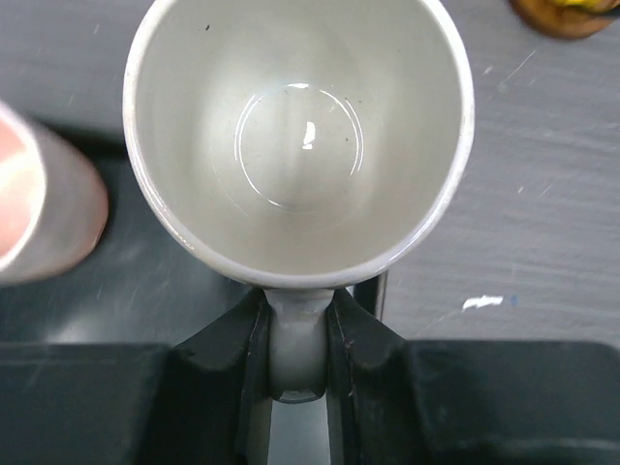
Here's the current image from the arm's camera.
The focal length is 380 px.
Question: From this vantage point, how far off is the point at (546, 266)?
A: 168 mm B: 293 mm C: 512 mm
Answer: B

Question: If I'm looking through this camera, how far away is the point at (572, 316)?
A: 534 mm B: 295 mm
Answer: B

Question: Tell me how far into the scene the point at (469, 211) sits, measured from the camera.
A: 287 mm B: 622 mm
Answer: A

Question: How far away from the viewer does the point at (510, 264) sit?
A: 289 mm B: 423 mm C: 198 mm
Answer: A

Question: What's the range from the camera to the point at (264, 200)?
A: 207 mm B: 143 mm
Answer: B

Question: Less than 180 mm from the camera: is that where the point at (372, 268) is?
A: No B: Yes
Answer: B

